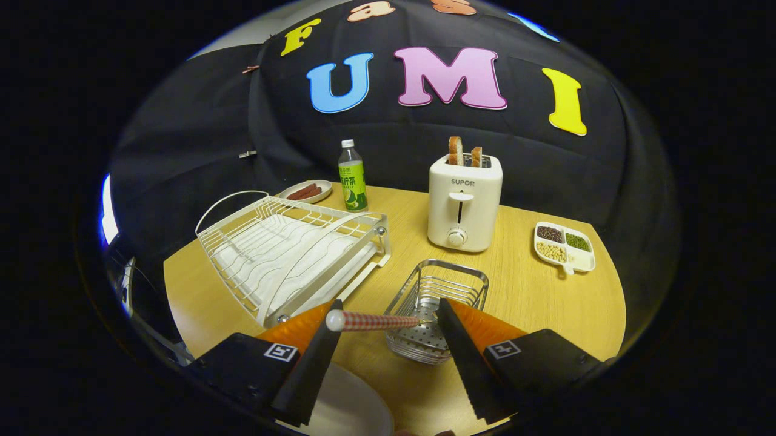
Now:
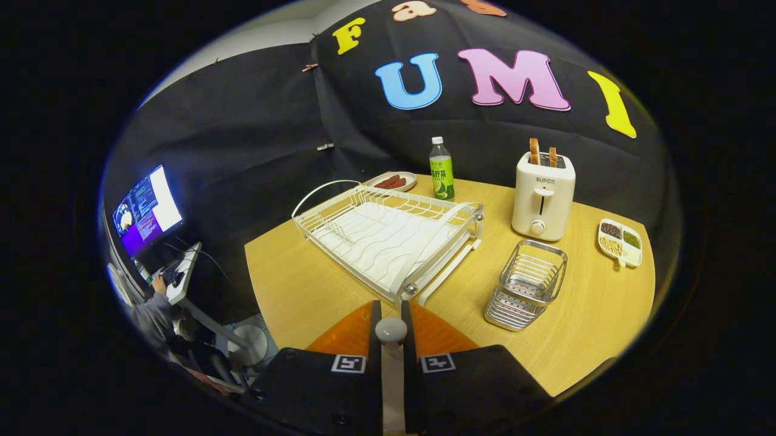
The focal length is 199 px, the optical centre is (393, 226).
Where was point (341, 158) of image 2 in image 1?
[263, 167]
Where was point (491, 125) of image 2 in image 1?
[416, 127]
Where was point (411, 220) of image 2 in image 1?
[309, 234]
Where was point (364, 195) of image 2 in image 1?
[273, 207]
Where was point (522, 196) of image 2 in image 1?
[437, 202]
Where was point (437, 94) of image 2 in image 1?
[362, 95]
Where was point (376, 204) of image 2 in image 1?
[282, 217]
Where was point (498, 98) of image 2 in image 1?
[426, 98]
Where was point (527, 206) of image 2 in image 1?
[443, 214]
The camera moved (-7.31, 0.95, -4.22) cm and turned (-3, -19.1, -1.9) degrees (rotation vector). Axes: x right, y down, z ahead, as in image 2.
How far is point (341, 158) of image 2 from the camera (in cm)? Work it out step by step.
Same point in image 1: (263, 167)
Lens distortion: too large to triangulate
Depth by eye ≈ 102.1 cm
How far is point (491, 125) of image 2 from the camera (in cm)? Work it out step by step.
Same point in image 1: (416, 127)
Lens distortion: too large to triangulate
Depth by eye ≈ 52.7 cm
